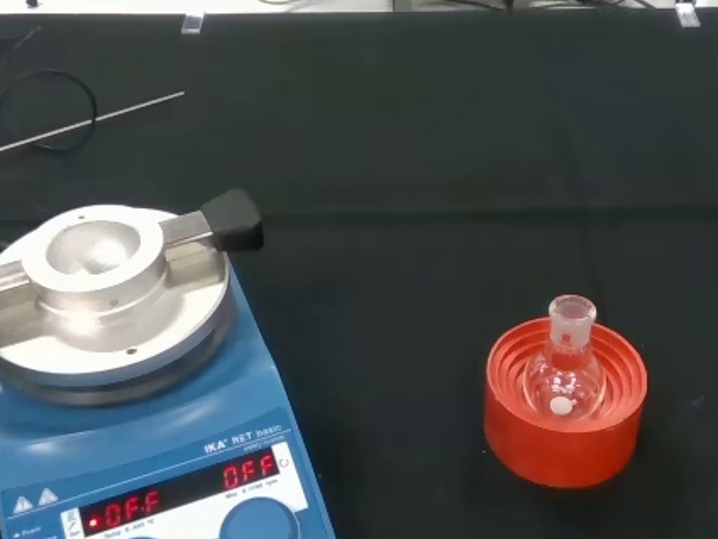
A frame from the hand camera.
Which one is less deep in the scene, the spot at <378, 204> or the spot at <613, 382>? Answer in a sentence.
That's the spot at <613, 382>.
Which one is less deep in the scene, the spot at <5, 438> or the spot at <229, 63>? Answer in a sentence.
That's the spot at <5, 438>.
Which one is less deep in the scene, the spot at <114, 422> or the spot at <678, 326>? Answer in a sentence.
That's the spot at <114, 422>.
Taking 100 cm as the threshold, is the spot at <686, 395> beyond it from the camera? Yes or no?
no
